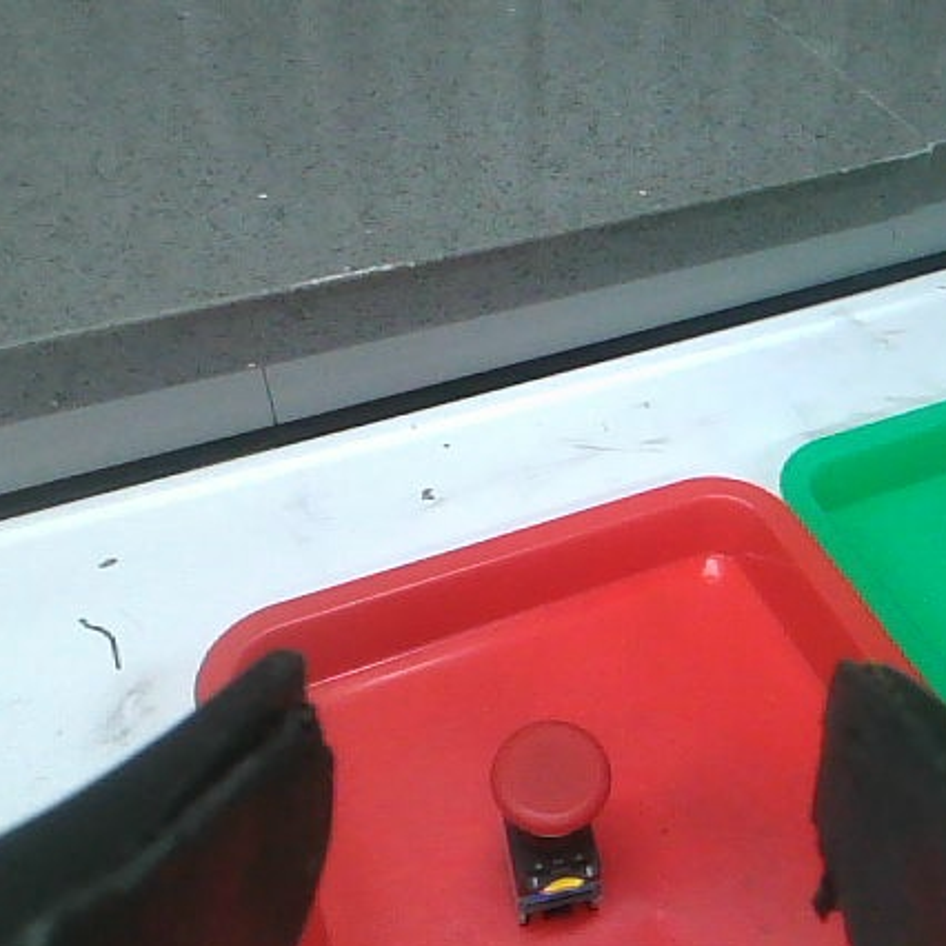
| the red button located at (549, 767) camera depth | 34.4 cm |
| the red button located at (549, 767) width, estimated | 3.7 cm |
